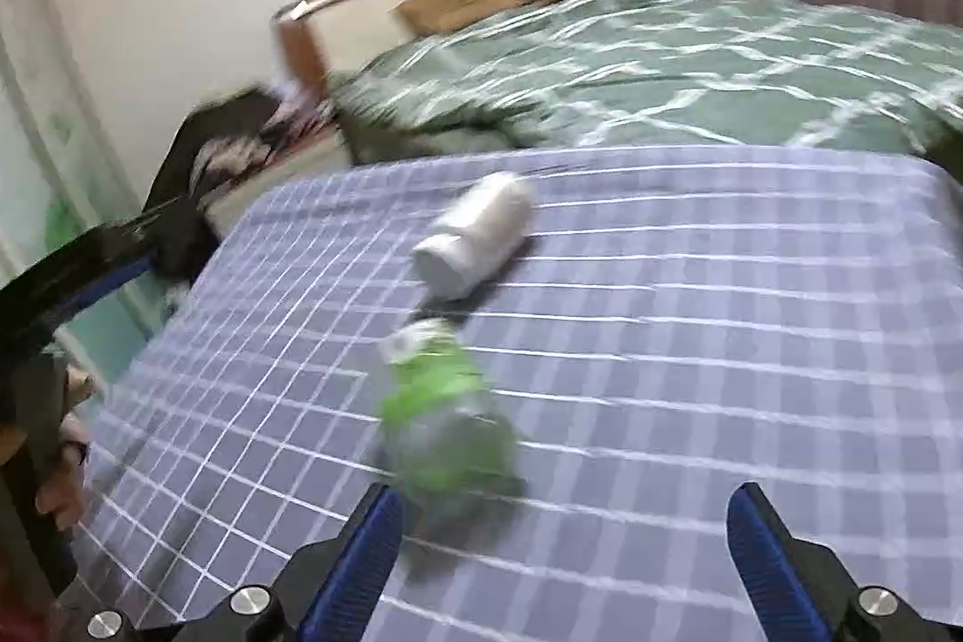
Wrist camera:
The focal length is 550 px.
1. Sweeping your gaze down the frame from its upper edge, which would you notice first, the green-labelled bottle located at 445,413 or the white bottle located at 476,232?
the white bottle
2. Taking image rows numbered from the top, is the row of the green-labelled bottle located at 445,413 minus the row of the white bottle located at 476,232 positive or negative?
positive
